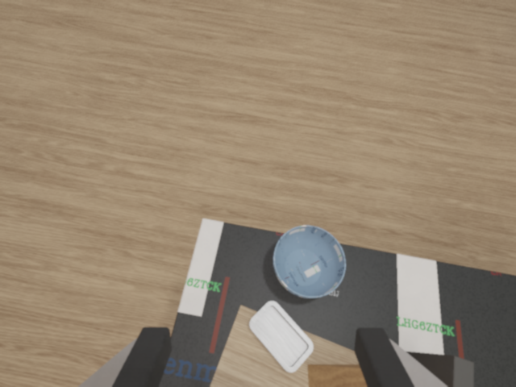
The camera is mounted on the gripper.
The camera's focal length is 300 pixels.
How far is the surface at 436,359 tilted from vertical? 0 degrees
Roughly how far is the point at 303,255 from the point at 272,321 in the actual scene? 120 millimeters
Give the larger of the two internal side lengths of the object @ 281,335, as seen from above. 83 millimeters
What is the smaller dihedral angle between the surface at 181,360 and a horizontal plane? 0 degrees
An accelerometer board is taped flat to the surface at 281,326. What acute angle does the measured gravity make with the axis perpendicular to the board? 0 degrees
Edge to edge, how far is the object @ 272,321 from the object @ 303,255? 29 millimeters
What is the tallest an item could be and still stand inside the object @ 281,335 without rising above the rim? 8 millimeters
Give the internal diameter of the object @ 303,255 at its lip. 109 millimeters
